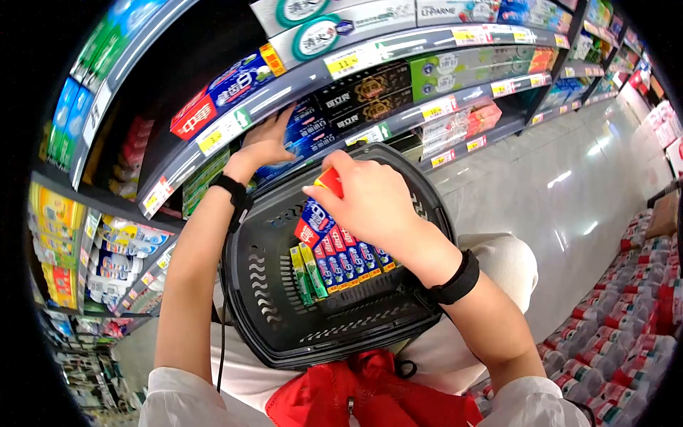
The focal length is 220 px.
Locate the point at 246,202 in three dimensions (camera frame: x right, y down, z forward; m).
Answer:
(-0.190, -0.043, 0.325)

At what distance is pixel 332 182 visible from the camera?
8.62 inches

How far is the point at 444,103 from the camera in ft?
1.374

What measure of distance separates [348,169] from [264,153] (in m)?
0.192

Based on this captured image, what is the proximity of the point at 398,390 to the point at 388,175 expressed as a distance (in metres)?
0.317

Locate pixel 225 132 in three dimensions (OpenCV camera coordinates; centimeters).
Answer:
(-20.4, -14.4, 25.8)

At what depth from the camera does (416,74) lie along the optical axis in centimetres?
33.6

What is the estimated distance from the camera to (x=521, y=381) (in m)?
0.140

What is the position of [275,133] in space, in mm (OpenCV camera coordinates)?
(-151, -167, 337)

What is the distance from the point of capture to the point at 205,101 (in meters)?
0.206

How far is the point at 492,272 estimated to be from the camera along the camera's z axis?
238 mm

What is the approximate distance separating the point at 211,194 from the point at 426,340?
0.388m

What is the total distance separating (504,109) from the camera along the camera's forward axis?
0.636 m

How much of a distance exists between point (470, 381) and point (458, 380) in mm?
26

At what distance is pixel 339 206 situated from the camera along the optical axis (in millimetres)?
213

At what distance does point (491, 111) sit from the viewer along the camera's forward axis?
0.570 metres
